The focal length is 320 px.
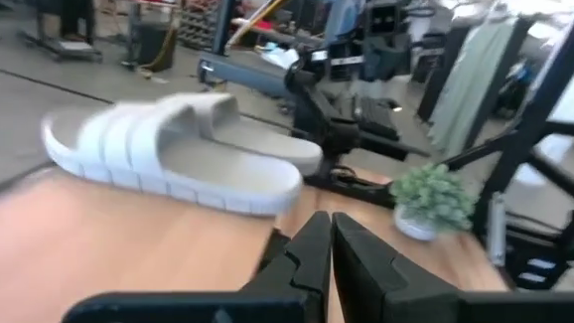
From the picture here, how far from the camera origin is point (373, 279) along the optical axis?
0.062 meters

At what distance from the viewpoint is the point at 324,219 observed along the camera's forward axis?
98 millimetres

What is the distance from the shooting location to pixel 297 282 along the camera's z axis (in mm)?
60

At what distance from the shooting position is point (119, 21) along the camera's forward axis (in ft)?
12.200

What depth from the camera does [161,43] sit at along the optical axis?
346.0cm

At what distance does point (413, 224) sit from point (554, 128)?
1.333 ft

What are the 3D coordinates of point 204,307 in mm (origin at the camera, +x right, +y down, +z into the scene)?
(-9, 16, 34)

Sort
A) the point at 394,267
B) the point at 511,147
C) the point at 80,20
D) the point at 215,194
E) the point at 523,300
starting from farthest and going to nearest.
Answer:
the point at 80,20, the point at 511,147, the point at 215,194, the point at 394,267, the point at 523,300

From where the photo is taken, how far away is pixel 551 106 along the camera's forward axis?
0.583m

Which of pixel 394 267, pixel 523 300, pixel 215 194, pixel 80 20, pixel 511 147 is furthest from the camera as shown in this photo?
pixel 80 20

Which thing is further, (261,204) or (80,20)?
(80,20)

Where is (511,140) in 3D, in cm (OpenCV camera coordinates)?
(46.1, -4.3, 63.4)

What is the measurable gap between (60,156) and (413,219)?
589 mm

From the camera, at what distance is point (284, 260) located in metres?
0.070

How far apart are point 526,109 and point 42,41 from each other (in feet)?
13.552

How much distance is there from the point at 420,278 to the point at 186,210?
1.420 feet

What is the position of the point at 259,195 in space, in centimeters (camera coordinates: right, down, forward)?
(-3.9, 4.9, 46.7)

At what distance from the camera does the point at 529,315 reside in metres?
0.033

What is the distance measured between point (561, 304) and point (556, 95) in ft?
2.390

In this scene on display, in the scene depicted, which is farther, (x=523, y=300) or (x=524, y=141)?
(x=524, y=141)

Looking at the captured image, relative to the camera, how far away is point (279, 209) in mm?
472

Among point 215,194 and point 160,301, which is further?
point 215,194

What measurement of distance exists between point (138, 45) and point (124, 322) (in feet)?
12.933
